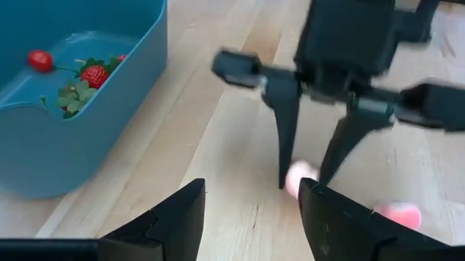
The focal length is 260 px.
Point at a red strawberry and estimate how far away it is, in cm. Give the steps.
Location: (94, 74)
Edge pixels: (88, 83), (102, 65)
Size in the image = √((102 - 88)² + (83 - 65)²) = 23 px
Physical size ≈ 2.5 cm
Depth = focal length · physical size / size in the image = 260 · 2.5 / 23 = 28.3 cm
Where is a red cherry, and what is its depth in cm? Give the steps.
Location: (38, 57)
Edge pixels: (40, 50), (40, 71)
Size in the image = 71 - 50 = 21 px
Physical size ≈ 2.5 cm
Depth = focal length · physical size / size in the image = 260 · 2.5 / 21 = 31.0 cm
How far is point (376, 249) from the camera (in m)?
0.056
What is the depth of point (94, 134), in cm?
21.8
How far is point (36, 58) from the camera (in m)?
0.308
